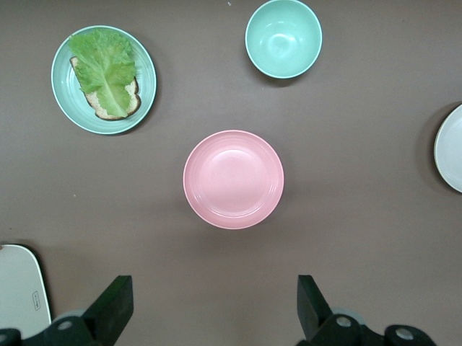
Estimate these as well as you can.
Operator: Ignoring the half of the frame that the part of the blue plate at [71, 100] is missing from, which half remains to look at, right or left?
Robot: Left.
Operator: If you push the blue plate at [71, 100] toward the centre of the photo, on which side of it are you, right or left?
Robot: Left.
